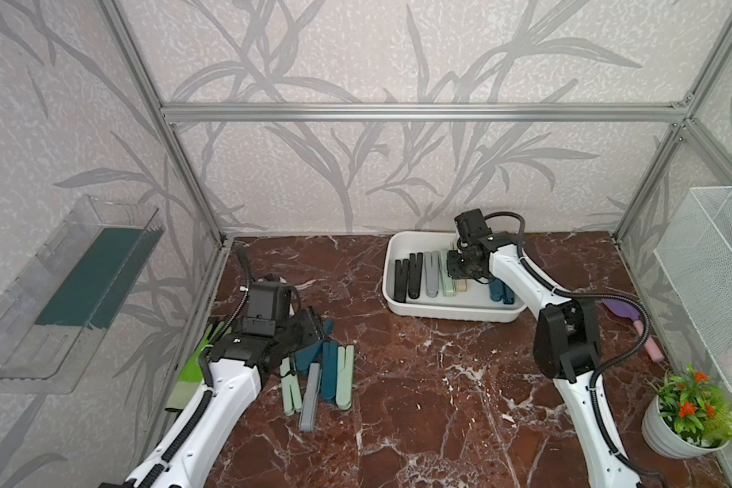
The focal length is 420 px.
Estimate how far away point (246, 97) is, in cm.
95.1
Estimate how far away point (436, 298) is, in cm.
108.7
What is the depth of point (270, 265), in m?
1.17
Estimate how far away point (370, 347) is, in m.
1.00
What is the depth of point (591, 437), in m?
0.67
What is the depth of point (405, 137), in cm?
103.8
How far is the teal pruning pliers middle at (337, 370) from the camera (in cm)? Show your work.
Edge pixels: (336, 398), (338, 342)
Physical size ≈ 12.8 cm
Apparent size = √((338 − 336)² + (398 − 342)²) = 56 px
Distance = focal length × physical size / apparent size = 420 × 12.8 / 56 = 96.0 cm
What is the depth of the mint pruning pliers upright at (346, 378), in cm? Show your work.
Edge pixels: (346, 347), (346, 409)
Physical size ≈ 13.8 cm
Apparent size = 409 − 347 = 62 px
Distance = focal length × physical size / apparent size = 420 × 13.8 / 62 = 93.5 cm
